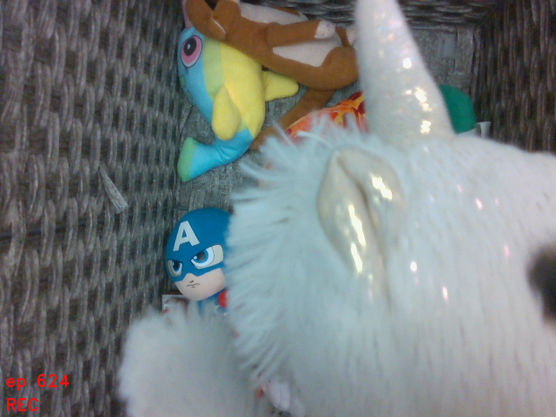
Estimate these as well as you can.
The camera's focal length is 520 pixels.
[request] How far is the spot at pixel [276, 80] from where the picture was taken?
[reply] about 41.3 centimeters
